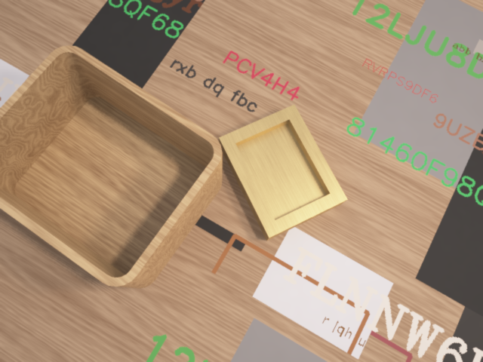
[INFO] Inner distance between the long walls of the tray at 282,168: 4.3 centimetres
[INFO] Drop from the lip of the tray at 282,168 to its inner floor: 0.8 centimetres
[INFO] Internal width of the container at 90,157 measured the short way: 9.3 centimetres
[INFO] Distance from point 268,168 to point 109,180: 11.4 centimetres
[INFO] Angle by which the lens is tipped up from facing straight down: 15 deg
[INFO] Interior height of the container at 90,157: 6.1 centimetres
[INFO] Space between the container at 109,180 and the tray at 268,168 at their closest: 0.9 centimetres
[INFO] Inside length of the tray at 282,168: 6.1 centimetres
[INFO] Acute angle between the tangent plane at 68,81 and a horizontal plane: 90 deg
